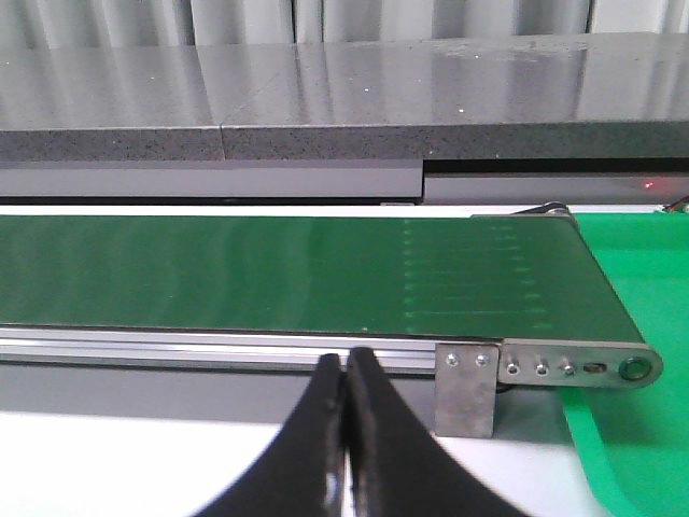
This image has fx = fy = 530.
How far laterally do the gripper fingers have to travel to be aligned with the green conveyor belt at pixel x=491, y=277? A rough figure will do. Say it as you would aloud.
Right ninety-two millimetres.
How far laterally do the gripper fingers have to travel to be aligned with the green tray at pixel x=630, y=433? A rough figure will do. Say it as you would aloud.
Right one hundred sixty-four millimetres.
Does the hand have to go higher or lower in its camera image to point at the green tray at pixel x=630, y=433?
Down.
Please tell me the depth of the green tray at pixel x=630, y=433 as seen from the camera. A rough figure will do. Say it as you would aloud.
Three hundred eleven millimetres.
